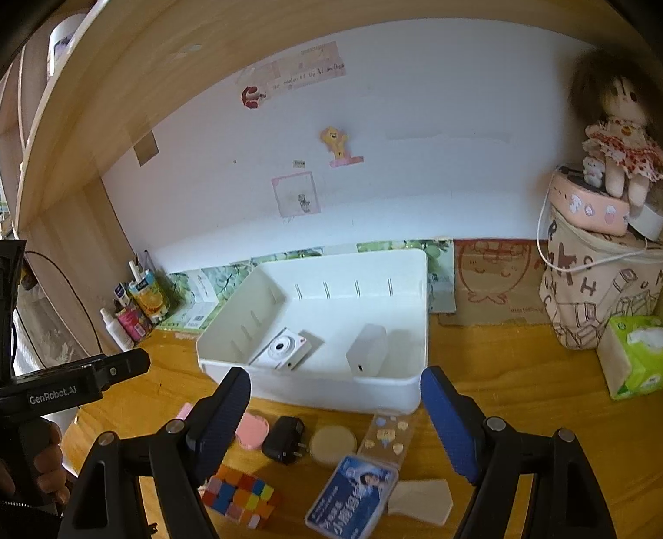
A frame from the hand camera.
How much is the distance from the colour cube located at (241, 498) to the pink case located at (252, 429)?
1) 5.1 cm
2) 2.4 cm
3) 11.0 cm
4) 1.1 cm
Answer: 3)
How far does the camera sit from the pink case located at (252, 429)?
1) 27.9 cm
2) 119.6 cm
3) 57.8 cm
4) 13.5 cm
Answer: 1)
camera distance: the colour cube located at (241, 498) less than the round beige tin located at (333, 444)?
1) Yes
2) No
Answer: 1)
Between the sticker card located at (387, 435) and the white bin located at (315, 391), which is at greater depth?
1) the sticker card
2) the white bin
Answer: 2)
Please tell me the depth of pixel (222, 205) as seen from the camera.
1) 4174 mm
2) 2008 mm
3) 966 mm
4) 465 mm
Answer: 4)
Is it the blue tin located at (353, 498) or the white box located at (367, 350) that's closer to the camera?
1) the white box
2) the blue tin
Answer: 2)
